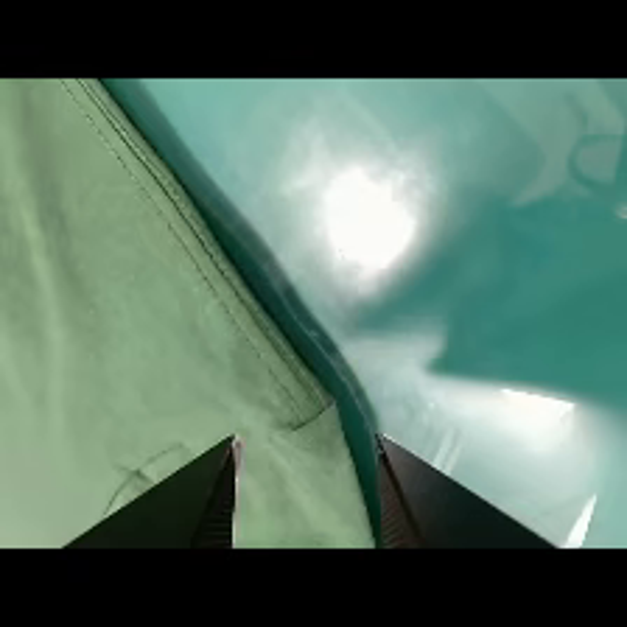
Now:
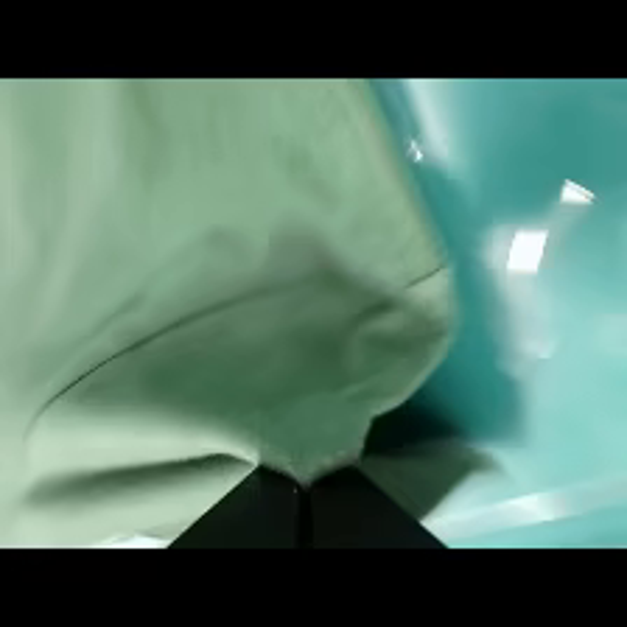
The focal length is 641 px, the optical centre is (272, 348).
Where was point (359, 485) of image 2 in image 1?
on the gripper
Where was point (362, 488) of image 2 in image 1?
on the gripper
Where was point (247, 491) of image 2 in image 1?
on the gripper
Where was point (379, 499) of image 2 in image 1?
on the gripper
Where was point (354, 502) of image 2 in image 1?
on the gripper
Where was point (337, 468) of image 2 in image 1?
on the gripper
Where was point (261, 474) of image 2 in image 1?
on the gripper
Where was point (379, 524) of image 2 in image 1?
on the gripper
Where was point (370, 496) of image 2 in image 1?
on the gripper
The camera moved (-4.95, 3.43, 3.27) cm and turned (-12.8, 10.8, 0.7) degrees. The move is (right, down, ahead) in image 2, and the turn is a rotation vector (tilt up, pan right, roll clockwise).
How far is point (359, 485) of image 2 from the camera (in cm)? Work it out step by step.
In image 1: it moves with the camera, so can't triangulate
Estimated depth: about 13.2 cm
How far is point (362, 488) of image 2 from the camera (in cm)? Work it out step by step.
In image 1: it moves with the camera, so can't triangulate
Estimated depth: about 13.0 cm
